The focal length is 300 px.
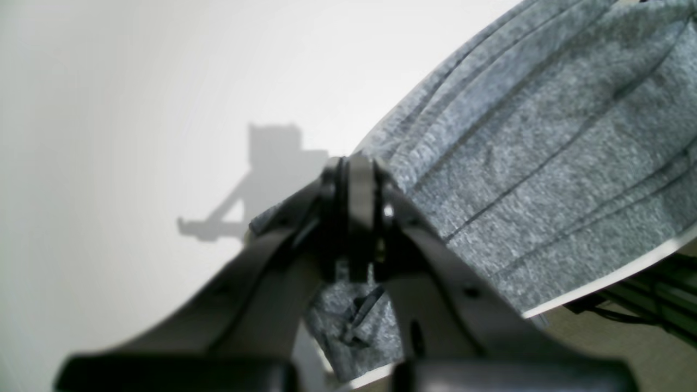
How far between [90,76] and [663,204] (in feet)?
1.521

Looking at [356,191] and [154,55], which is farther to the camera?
[154,55]

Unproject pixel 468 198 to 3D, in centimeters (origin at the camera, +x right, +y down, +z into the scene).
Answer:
(8.5, -0.1, 22.0)

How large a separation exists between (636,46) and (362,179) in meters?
0.238

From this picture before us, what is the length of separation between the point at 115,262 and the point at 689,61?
46.5cm

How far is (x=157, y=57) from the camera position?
0.775ft

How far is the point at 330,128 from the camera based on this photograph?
228 millimetres

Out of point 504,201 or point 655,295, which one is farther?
point 655,295

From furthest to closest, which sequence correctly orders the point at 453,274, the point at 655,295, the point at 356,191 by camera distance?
the point at 655,295 → the point at 356,191 → the point at 453,274

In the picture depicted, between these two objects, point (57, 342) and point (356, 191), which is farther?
point (57, 342)

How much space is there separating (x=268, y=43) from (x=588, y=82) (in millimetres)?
237

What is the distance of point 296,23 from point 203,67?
0.082 meters

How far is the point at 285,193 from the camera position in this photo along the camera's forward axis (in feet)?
0.772

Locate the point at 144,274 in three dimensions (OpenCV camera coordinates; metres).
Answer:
(-0.182, 0.065, 0.255)

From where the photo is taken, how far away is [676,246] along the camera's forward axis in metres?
0.218

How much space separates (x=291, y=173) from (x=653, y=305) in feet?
1.373

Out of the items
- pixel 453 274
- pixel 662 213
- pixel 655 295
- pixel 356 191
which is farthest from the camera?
pixel 655 295

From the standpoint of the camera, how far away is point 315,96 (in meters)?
0.226

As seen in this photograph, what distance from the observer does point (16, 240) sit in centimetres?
26.5

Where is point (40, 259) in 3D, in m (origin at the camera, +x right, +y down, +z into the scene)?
(-0.286, 0.056, 0.265)

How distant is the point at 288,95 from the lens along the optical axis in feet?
0.748

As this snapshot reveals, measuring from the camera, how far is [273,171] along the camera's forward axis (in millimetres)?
235

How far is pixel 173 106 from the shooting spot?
0.239 m
